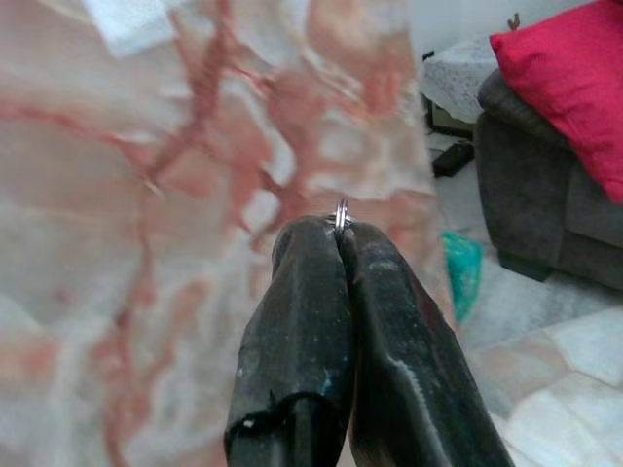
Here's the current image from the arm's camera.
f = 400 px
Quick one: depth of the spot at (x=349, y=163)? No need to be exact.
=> About 29 centimeters.
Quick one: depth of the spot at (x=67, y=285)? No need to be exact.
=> About 19 centimeters.
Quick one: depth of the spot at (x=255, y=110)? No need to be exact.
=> About 23 centimeters.
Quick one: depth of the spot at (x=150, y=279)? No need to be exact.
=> About 22 centimeters.
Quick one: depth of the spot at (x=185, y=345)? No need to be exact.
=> About 24 centimeters.
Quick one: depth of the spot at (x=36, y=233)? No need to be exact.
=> About 18 centimeters.
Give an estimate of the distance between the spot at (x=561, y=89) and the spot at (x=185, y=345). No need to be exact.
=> About 78 centimeters.
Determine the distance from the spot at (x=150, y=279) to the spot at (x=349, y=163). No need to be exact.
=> About 16 centimeters.
